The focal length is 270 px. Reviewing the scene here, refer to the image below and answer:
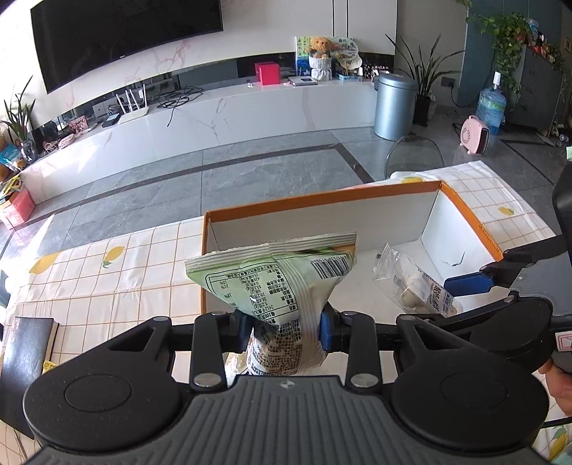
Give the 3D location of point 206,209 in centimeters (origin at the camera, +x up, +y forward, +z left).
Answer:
(12.3, 108.7, 34.2)

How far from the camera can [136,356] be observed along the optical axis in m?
0.064

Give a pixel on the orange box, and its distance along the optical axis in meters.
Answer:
(464, 218), 0.262 meters

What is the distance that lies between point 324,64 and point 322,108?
0.288 metres

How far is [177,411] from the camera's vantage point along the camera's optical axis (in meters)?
0.047

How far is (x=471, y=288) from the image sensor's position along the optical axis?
0.194 metres

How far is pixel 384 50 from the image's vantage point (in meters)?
1.437

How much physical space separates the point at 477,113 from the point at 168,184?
8.045 feet

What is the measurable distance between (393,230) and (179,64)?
5.215ft

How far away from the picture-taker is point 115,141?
4.080ft

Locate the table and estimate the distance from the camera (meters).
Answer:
(125, 268), 0.362 meters

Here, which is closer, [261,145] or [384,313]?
[384,313]

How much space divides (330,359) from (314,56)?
162.8 centimetres

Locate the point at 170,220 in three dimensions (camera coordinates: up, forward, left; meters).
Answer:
(0.077, 1.056, 0.494)

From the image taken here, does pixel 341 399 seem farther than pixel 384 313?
No

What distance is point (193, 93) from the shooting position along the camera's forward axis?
1.391 m

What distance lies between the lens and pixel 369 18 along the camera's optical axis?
124.7 cm

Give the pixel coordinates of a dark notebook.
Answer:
(28, 343)

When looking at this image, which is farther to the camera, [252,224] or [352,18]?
[352,18]

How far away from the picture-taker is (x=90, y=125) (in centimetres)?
128.6

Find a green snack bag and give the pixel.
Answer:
[279,282]
